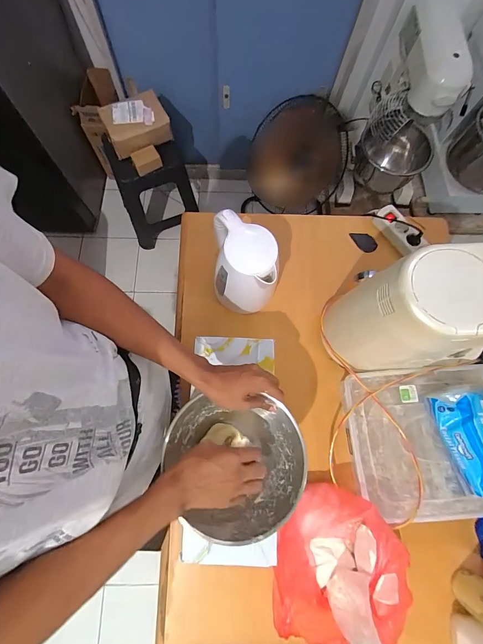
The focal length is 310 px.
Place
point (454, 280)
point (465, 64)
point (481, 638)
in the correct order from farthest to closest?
point (465, 64), point (481, 638), point (454, 280)

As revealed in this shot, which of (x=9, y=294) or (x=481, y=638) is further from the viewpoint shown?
(x=481, y=638)

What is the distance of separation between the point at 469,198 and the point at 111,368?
1.756 m

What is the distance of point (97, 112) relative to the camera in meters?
1.160

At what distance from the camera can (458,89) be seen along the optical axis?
39.99 inches

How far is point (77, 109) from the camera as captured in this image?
4.064 feet

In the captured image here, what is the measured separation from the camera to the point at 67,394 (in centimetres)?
30.1

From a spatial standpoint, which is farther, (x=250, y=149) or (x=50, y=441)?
(x=250, y=149)

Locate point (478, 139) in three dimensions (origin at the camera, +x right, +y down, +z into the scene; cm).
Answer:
(99.7, -77.4, 129.1)

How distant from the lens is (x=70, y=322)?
1.269 ft

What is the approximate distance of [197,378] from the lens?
0.467m

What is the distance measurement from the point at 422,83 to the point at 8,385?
4.723ft

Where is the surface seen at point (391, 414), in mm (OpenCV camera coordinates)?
(317, 192, 681)

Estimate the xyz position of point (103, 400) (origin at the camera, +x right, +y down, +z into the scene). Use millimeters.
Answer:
(-158, 88, 355)

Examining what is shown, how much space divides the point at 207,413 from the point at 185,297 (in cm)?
31.9

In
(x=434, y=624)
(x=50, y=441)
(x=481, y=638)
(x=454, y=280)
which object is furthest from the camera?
(x=434, y=624)

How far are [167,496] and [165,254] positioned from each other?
1.353 meters

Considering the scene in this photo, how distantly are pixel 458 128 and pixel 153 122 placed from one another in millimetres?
1308

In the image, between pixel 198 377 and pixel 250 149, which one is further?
pixel 250 149

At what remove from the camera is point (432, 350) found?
524mm

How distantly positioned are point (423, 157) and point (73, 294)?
1.628m

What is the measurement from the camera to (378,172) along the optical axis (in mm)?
1382

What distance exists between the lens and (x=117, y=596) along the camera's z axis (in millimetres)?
1403
